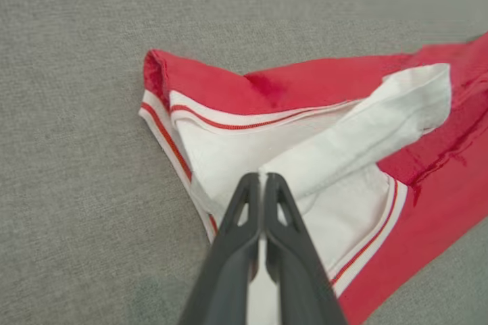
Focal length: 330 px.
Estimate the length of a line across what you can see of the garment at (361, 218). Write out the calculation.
Actual size ≈ 19.4 cm
Edges: (350, 58), (369, 313)
Apparent size = √((369 - 350)² + (313 - 58)²) = 256 px
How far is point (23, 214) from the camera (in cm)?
16.7
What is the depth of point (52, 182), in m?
0.176
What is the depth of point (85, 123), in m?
0.192
